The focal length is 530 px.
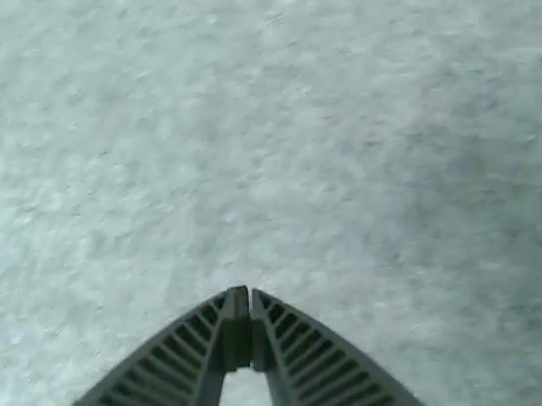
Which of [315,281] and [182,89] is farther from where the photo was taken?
[182,89]

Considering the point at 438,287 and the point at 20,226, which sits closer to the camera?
the point at 438,287

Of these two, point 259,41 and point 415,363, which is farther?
point 259,41

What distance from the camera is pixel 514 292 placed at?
29.9 centimetres

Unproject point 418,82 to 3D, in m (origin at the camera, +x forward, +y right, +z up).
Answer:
(0.337, 0.094, 0.077)

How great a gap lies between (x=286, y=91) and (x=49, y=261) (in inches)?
7.52

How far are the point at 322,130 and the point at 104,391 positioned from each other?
0.266 metres

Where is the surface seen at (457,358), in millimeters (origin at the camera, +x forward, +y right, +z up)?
(296, 105, -88)

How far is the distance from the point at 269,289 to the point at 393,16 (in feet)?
0.645

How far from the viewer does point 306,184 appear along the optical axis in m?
0.332

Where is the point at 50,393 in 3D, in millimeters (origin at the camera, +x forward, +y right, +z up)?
(326, -135, -117)

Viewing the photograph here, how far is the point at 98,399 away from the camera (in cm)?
9.2

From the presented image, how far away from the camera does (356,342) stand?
30.6 cm

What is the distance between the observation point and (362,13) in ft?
1.161

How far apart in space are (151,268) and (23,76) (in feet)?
0.565

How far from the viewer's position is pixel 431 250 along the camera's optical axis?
0.312 meters

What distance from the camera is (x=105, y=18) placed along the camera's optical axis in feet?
1.255

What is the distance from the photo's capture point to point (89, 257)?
0.343 m

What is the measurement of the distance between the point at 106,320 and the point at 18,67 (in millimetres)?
195

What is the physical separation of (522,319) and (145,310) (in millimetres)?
223

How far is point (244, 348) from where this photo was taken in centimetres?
12.4
